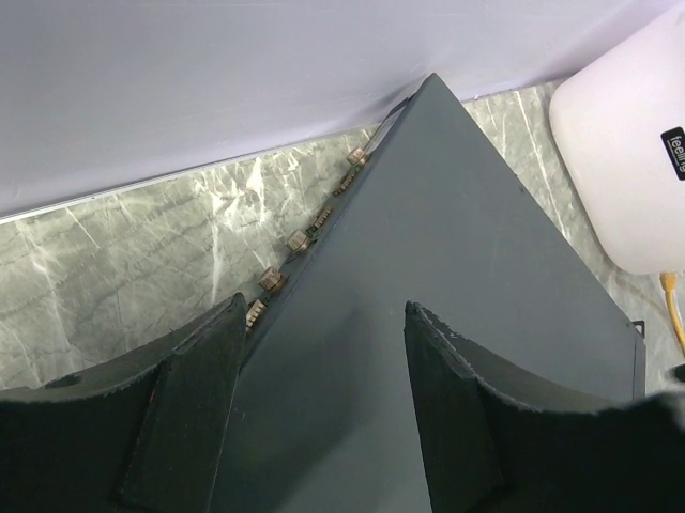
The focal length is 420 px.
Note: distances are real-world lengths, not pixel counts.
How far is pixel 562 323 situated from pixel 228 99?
0.792 ft

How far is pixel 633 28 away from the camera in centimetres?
41.1

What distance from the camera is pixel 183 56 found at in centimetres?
12.8

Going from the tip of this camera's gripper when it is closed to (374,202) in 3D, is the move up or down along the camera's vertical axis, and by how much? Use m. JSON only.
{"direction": "up", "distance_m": 0.044}

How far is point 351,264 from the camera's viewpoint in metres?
0.178

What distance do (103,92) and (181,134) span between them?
51 millimetres

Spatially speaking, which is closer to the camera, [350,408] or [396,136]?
[350,408]

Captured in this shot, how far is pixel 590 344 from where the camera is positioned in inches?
11.36

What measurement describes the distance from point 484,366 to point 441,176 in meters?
0.160

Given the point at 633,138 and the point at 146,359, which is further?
the point at 633,138

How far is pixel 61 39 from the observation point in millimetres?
99

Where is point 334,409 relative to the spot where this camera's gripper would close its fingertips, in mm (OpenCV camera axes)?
(3, 38, 6)

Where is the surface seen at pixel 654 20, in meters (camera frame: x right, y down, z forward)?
(0.280, -0.214, 0.372)

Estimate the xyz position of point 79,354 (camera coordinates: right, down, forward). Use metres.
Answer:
(-0.095, 0.035, 0.152)

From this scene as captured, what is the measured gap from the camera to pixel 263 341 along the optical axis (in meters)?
0.147

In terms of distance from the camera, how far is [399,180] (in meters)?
0.210

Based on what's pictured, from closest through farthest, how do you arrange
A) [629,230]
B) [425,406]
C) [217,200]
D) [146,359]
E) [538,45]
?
[146,359]
[425,406]
[217,200]
[538,45]
[629,230]

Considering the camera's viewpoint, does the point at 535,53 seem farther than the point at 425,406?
Yes

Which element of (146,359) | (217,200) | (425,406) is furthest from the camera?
(217,200)

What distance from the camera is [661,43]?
35.2 centimetres

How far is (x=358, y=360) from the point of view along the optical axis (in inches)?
6.58

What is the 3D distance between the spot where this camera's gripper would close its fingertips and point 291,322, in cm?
1.5

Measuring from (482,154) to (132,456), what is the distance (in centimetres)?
25.0

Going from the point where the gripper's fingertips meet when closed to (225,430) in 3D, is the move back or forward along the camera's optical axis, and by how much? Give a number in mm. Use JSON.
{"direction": "back", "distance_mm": 20}

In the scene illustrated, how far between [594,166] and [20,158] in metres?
0.458

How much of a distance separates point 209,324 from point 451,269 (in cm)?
13.8

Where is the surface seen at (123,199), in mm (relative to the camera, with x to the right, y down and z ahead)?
(-91, -25, 174)
